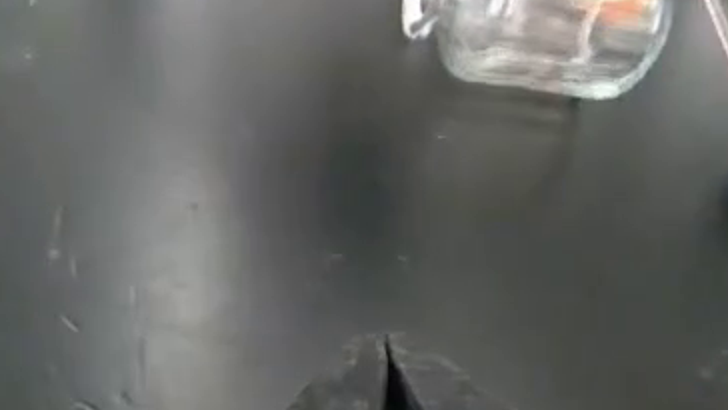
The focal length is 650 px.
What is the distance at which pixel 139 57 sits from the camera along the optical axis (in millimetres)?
246

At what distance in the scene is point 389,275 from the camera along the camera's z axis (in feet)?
0.77

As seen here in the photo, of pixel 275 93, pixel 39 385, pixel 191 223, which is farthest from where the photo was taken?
pixel 275 93

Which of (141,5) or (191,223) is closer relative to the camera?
(191,223)

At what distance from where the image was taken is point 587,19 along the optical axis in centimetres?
28.8

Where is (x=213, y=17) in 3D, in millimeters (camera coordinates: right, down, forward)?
(-61, -76, 265)

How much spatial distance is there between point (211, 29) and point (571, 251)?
0.554 feet

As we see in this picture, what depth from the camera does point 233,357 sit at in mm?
204

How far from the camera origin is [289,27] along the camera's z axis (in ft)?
0.90

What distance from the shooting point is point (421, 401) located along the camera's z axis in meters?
0.08

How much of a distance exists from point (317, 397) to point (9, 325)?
0.15 meters

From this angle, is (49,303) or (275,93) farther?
(275,93)

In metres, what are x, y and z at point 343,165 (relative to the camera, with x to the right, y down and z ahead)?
(-0.008, -0.015, 0.250)

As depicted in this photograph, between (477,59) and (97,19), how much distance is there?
0.504 feet

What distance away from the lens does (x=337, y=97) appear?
26.4 centimetres

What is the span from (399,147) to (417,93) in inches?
1.17

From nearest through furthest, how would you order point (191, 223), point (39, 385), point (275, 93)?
point (39, 385) → point (191, 223) → point (275, 93)

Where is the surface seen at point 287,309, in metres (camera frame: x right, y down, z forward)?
(-0.026, 0.035, 0.217)

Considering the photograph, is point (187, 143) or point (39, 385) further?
point (187, 143)

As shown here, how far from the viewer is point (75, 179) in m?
0.22

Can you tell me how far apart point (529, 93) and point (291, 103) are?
10.9 centimetres

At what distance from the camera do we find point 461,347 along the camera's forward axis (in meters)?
0.23

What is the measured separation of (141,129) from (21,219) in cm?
5.2
